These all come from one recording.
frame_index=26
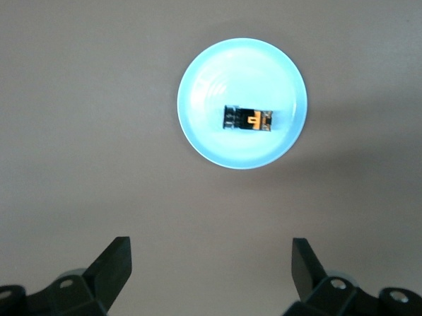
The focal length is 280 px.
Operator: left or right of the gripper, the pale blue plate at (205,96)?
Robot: Left
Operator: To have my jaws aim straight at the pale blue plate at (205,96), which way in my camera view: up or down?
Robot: Up
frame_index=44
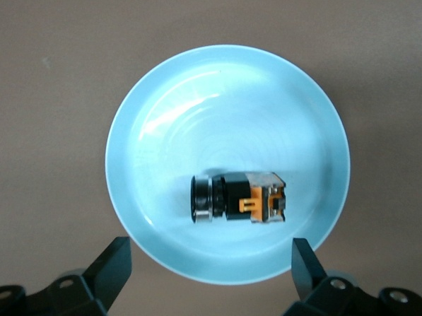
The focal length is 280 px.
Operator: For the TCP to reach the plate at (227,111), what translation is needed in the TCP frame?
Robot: Right 0.9 cm, up 8.7 cm, forward 5.7 cm
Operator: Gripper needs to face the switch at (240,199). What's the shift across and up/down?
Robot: Right 1.9 cm, up 2.6 cm
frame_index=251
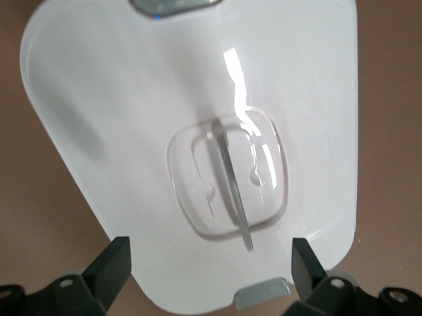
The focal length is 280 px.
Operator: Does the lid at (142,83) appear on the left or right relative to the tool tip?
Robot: Left
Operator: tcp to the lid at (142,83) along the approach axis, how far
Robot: 3.1 cm
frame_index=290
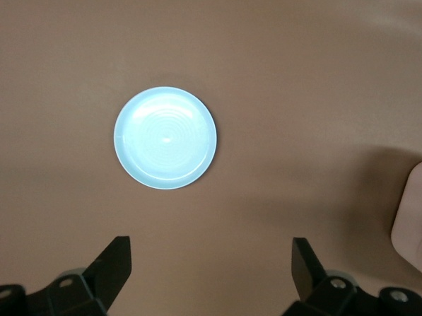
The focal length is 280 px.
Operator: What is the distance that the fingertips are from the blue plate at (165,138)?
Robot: 36.7 cm
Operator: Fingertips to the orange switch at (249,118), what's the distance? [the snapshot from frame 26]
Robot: 23.6 cm
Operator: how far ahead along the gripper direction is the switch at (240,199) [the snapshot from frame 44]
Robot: 2.8 cm
